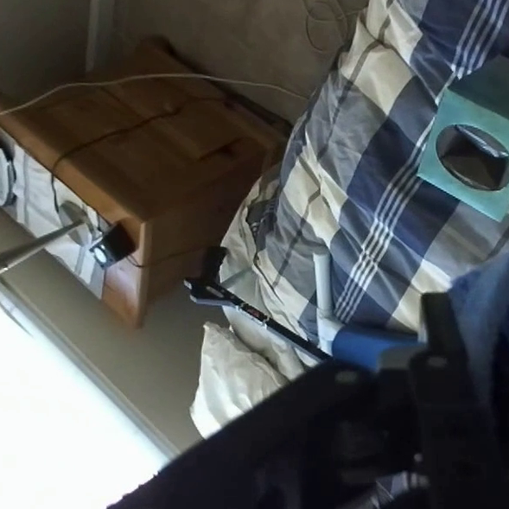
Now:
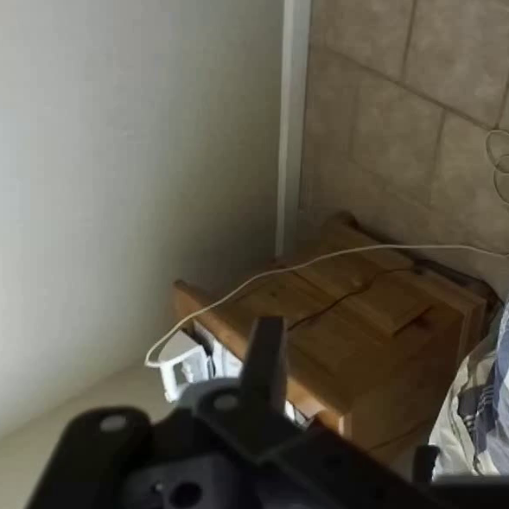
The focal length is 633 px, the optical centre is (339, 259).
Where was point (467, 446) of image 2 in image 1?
[250, 246]
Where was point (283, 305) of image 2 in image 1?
[90, 118]
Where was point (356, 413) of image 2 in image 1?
[157, 221]
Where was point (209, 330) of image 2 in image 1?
[10, 134]
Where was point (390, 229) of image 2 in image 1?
[205, 60]
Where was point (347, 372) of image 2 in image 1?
[152, 185]
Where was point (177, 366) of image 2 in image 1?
out of view
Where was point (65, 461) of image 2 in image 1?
on the gripper
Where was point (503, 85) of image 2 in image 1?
out of view
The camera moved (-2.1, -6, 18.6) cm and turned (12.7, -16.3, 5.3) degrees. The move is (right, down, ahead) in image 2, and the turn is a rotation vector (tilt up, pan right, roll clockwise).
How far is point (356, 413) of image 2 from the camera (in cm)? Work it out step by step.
In image 1: (157, 221)
Lens distortion: small
Corrected for the turn = (157, 221) rotated by (-12.7, 16.3, -5.3) degrees = (345, 370)
Parallax in y = 370 - 413 = -43 px
Pixels from centre = 370 - 259 = 111 px
Depth = (focal length * move down - pixels from centre * move ahead) / parallax = (633 * (-6) - 111 * 18.6) / (-43) = (-3798 - 2064.6) / (-43) = -5862.6 / (-43) = 136.3 cm
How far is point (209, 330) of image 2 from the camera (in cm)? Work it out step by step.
In image 1: (10, 134)
Lens distortion: small
Corrected for the turn = (10, 134) rotated by (-12.7, 16.3, -5.3) degrees = (214, 301)
Parallax in y = 301 - 330 = -29 px
Pixels from centre = 301 - 259 = 42 px
Depth = (focal length * move down - pixels from centre * move ahead) / parallax = (633 * (-6) - 42 * 18.6) / (-29) = (-3798 - 781.2) / (-29) = -4579.2 / (-29) = 157.9 cm
